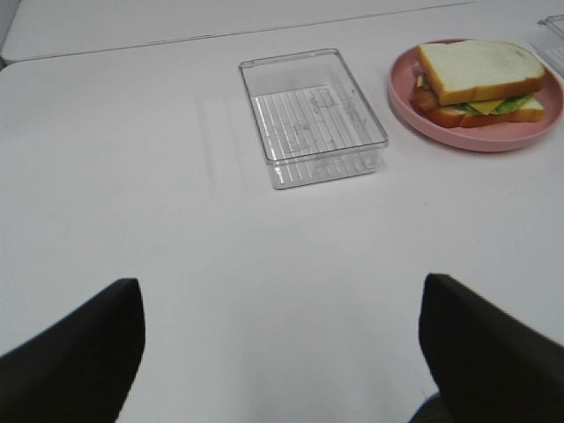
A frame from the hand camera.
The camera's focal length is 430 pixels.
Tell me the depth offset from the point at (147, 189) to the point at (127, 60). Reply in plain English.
It's 17.1cm deeper.
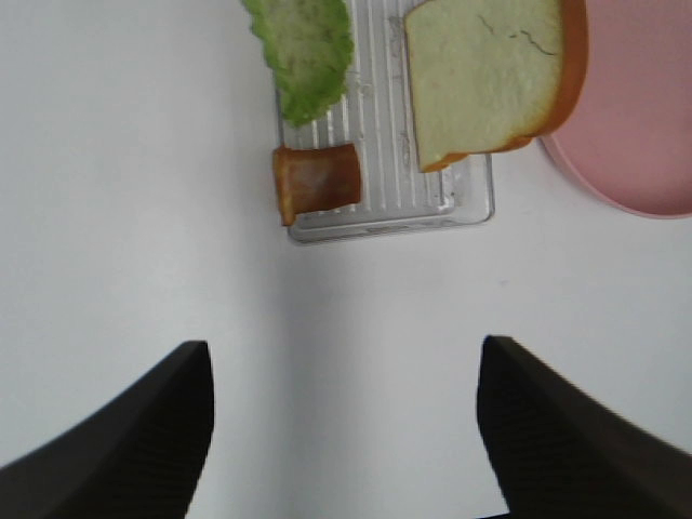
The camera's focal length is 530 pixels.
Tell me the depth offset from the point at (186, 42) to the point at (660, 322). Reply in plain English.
It's 6.6cm deeper.
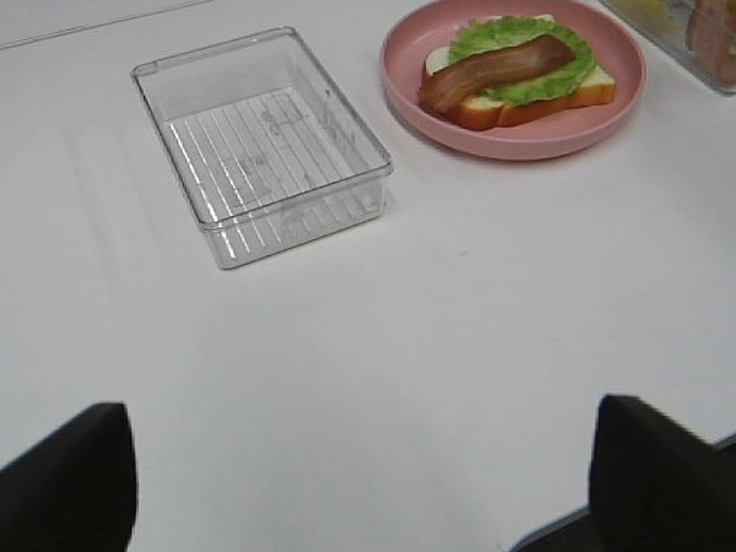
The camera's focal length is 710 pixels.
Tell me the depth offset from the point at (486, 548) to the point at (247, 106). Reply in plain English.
It's 22.9cm deeper.
